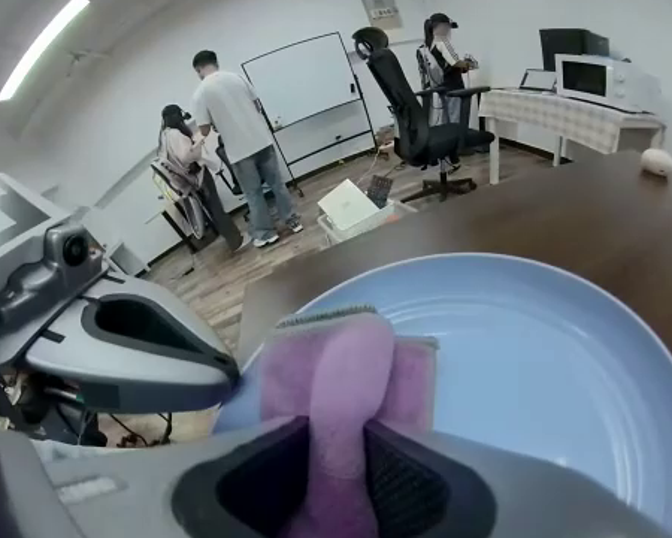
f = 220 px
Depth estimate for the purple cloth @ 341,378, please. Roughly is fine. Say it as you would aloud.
ninety-eight millimetres

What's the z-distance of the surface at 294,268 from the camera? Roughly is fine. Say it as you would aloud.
two hundred fifty-four millimetres

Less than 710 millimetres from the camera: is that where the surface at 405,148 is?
no

